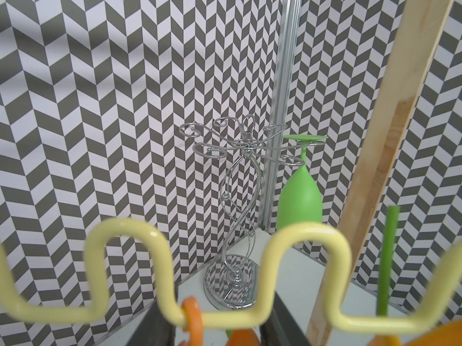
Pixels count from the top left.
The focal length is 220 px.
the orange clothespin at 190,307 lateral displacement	left by 0.5 cm
